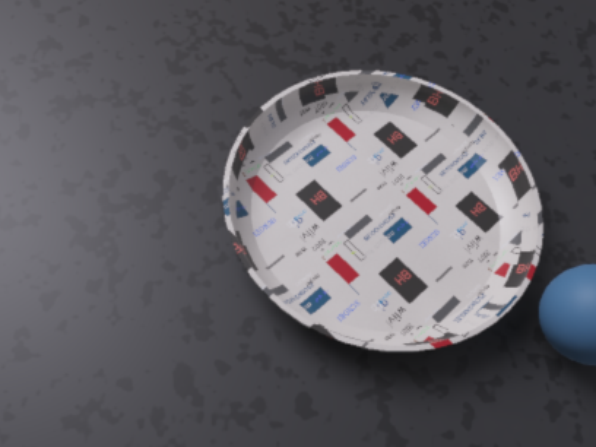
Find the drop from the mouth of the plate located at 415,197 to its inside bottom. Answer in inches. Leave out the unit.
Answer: 0.5
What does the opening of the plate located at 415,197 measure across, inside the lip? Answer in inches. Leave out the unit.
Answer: 5.2
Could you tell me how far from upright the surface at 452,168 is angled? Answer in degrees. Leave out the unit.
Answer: 90
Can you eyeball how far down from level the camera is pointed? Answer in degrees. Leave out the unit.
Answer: 61
